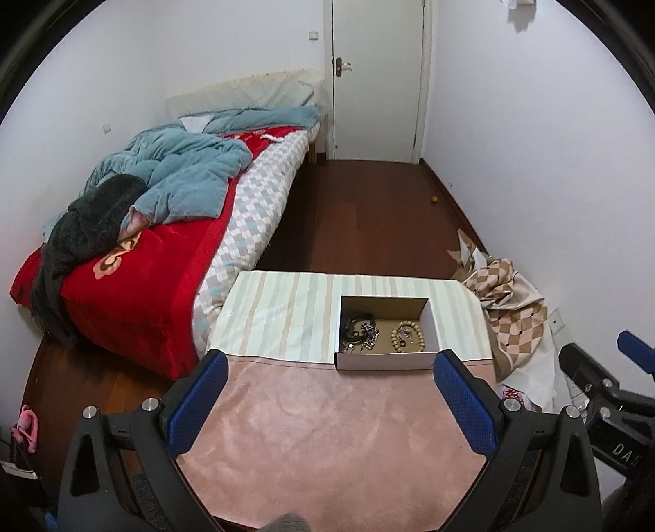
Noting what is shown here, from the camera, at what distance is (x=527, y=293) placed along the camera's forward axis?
2.437ft

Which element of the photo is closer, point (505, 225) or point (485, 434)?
point (485, 434)

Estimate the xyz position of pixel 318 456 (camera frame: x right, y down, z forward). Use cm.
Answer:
(-1.7, 28.2, 32.2)

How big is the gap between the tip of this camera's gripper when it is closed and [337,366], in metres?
0.312

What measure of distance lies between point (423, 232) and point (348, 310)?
1.160 m

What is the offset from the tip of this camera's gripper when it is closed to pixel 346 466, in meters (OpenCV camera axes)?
(0.026, 0.260, 0.180)

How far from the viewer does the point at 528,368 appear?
642 mm

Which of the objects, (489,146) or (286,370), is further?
(489,146)

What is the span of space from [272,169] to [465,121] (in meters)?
1.307

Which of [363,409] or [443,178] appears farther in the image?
[443,178]

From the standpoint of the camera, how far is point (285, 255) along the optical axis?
51.18 inches

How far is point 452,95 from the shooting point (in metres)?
1.311

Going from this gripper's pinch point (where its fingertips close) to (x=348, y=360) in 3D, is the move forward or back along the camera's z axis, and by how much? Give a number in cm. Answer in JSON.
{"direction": "forward", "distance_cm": 26.7}

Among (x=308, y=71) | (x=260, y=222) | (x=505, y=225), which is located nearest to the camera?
(x=260, y=222)

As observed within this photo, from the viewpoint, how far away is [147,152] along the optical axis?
0.832 meters

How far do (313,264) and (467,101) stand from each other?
145.5cm

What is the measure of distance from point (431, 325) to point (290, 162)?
1.040 m

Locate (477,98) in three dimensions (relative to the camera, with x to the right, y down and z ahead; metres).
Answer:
(0.889, -1.079, 1.013)

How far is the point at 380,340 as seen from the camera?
47.0cm

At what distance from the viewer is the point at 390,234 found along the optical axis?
143.5cm

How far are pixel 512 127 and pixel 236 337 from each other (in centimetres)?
140.1

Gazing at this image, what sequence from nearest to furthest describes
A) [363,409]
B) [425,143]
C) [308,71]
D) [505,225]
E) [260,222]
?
[363,409]
[260,222]
[505,225]
[308,71]
[425,143]

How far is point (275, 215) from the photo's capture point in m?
0.814

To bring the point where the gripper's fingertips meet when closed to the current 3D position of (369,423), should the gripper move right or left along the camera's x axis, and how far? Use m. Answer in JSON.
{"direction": "right", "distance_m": 0.065}

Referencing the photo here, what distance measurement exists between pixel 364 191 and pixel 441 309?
1486 millimetres

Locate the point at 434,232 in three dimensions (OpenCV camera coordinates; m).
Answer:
(0.652, -0.283, 1.453)

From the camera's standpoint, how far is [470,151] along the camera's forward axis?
1263 millimetres
